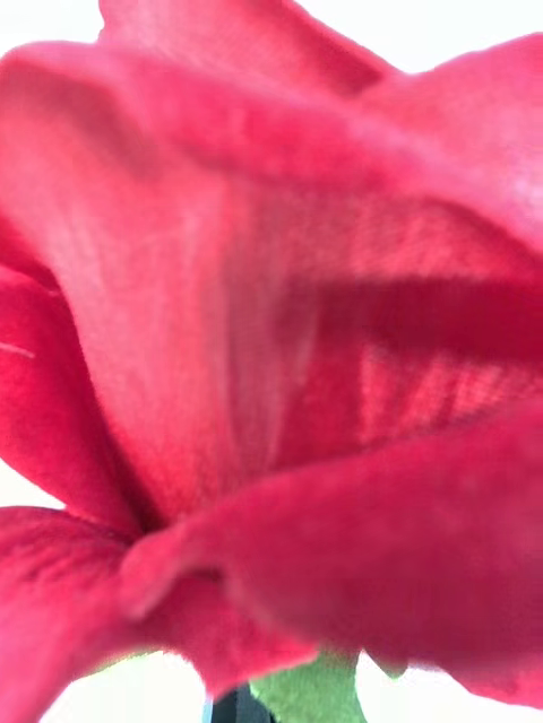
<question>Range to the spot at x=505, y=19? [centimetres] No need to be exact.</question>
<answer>The depth is 32 cm.</answer>
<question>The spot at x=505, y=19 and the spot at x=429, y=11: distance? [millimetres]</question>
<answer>Estimated: 64 mm.</answer>
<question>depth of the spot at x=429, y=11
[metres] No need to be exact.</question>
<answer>Approximately 0.31 m.</answer>
